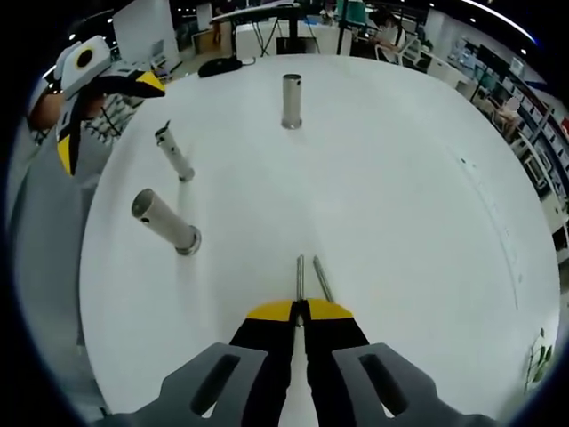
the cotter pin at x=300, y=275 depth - 13.1 centimetres
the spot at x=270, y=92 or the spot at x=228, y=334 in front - The spot at x=228, y=334
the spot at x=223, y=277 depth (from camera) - 12.9 centimetres
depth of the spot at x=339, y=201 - 16.0 centimetres
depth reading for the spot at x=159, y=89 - 12.3 centimetres
